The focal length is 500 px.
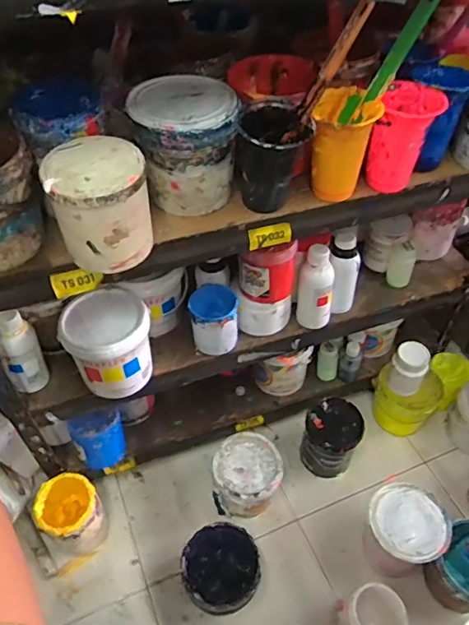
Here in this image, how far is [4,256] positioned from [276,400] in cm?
60.2

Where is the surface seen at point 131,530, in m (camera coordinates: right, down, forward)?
(-0.193, 0.409, 0.929)

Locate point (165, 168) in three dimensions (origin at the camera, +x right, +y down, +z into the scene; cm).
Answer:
(-8.0, -16.7, 57.8)

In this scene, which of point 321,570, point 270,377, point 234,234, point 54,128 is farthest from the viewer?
point 270,377

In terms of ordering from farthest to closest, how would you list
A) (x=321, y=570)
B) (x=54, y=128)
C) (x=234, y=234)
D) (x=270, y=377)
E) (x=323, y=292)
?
(x=270, y=377) → (x=321, y=570) → (x=323, y=292) → (x=234, y=234) → (x=54, y=128)

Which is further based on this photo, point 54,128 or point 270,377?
point 270,377

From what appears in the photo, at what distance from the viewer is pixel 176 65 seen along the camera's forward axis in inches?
25.77

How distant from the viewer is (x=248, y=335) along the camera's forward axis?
818 millimetres

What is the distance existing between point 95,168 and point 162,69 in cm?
24.0

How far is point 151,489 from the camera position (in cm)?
98.6

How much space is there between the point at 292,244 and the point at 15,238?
364mm

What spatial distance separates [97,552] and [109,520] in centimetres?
5.8

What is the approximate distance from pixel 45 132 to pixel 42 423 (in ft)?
1.460

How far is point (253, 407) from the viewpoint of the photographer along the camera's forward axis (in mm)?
996

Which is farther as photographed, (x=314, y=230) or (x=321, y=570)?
(x=321, y=570)

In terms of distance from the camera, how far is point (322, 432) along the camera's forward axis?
89.4 cm

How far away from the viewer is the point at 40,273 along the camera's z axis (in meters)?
0.584

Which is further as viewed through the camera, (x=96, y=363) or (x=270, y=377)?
(x=270, y=377)

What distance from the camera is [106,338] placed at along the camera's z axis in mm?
677

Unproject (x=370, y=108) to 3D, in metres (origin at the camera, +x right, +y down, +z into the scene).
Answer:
(0.156, -0.234, 0.570)

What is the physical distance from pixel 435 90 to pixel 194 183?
0.311 m

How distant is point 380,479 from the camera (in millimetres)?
959

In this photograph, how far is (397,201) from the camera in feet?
2.215
